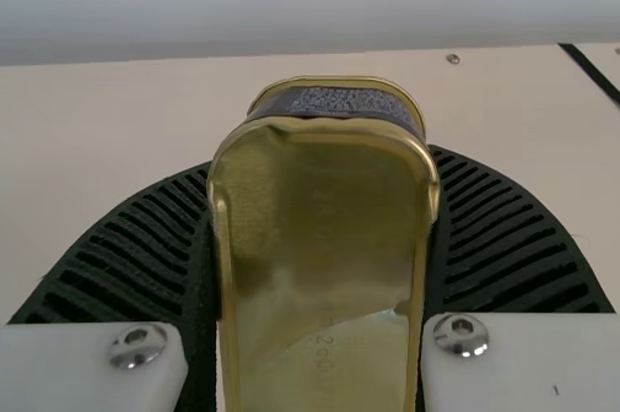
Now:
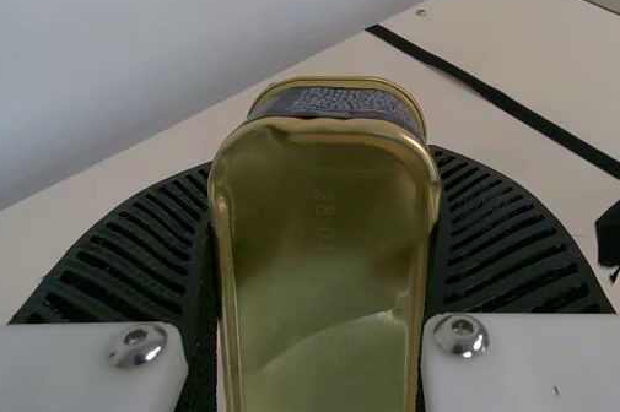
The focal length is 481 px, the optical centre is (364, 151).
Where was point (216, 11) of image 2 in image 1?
out of view
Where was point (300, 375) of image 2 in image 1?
moved
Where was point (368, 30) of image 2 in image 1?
[562, 46]
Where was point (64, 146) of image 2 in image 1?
[233, 31]
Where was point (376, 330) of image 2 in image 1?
moved
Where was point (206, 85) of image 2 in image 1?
[383, 32]
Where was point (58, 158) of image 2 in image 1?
[223, 41]
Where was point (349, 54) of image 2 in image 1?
[537, 61]
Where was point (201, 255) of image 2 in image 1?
on the gripper
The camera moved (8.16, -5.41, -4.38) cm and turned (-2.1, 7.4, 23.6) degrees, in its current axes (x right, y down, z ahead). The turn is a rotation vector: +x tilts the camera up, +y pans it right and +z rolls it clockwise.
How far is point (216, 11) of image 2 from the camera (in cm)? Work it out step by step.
In image 1: out of view, so can't triangulate
Depth by eye ≈ 51.7 cm
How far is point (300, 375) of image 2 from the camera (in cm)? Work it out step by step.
In image 1: it moved, so can't triangulate
Depth by eye ≈ 11.2 cm
